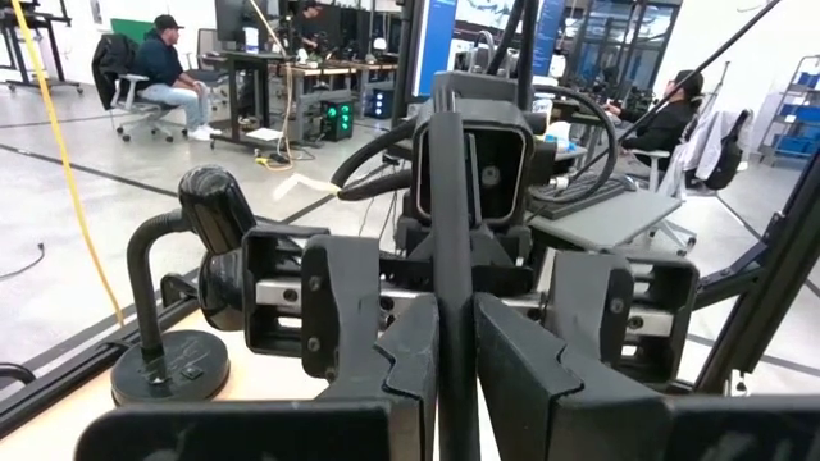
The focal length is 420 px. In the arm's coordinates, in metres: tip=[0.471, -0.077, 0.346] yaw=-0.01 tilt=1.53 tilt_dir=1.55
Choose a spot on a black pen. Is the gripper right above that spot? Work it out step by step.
Black pen: pixel (447, 256)
Where the gripper would land: (451, 307)
Offset right in the picture: about -0.004 m
Offset up in the picture: about 0.003 m
Picture right, in the arm's axes = (cos(yaw), sin(yaw)) = (cos(-0.01), sin(-0.01)) = (1.000, -0.010)
Picture up, in the arm's axes = (-sin(yaw), cos(yaw)) = (0.010, 1.000)
Move = offset right * picture right + offset up * picture up = -0.004 * (1.000, -0.010) + 0.003 * (0.010, 1.000) = (-0.004, 0.003) m
Target = tip + move = (0.471, -0.077) + (-0.004, 0.003) = (0.467, -0.074) m
Distance to move = sqrt((-0.004)^2 + 0.003^2) = 0.005 m
Lined up (within 0.02 m)? 0.005 < 0.02, so yes
